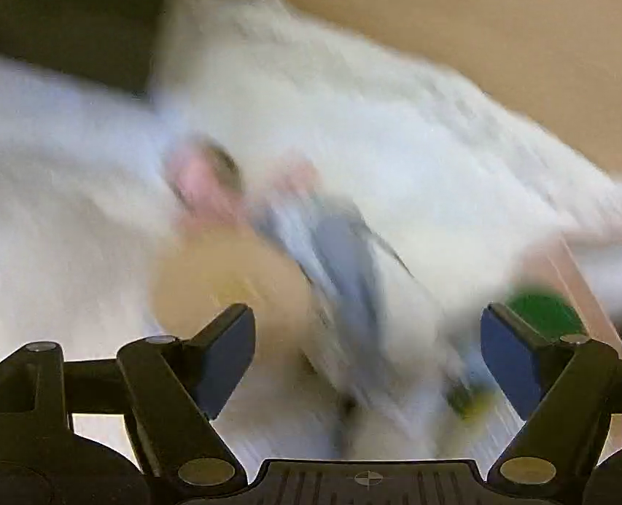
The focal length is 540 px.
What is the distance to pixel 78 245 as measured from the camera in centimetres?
31.1

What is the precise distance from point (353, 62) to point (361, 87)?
2.0 centimetres

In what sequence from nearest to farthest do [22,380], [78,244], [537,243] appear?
[22,380] → [78,244] → [537,243]

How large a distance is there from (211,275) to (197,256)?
0.011 meters

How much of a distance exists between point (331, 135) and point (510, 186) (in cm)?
14.7

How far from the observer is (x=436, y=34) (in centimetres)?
38.6

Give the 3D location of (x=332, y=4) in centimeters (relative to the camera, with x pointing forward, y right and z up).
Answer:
(37.2, 1.3, 18.2)

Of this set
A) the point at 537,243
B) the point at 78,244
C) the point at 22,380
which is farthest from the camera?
the point at 537,243

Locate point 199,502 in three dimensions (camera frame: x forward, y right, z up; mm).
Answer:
(60, -14, -30)

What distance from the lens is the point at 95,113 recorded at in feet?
1.157

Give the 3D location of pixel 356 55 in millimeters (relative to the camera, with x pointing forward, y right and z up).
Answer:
(373, 32, 142)

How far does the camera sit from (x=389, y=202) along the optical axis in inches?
15.43

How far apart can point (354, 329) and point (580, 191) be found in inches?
11.58

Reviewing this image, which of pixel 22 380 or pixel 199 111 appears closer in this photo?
pixel 22 380

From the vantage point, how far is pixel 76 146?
334mm

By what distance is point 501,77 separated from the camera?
406 mm

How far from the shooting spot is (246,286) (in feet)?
0.751

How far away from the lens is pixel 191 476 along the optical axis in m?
0.066

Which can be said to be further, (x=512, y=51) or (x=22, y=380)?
(x=512, y=51)

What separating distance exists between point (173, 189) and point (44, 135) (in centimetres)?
9.9

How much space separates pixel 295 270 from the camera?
23.9 cm

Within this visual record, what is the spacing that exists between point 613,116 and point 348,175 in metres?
0.251

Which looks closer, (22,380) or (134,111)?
(22,380)
